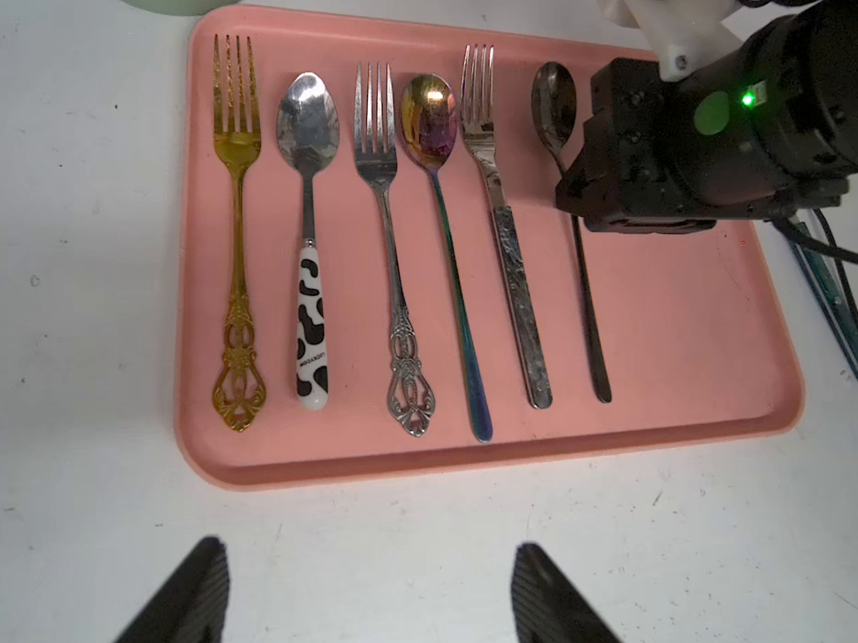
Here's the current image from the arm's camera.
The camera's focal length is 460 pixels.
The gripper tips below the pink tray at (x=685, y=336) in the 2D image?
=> Yes.
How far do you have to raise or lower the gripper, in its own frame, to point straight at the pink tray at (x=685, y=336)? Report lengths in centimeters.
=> 6.9 centimeters down.
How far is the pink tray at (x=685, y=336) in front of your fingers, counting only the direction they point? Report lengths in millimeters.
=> 197 millimeters.
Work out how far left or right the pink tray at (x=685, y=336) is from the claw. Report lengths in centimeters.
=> 20.4 centimeters right.
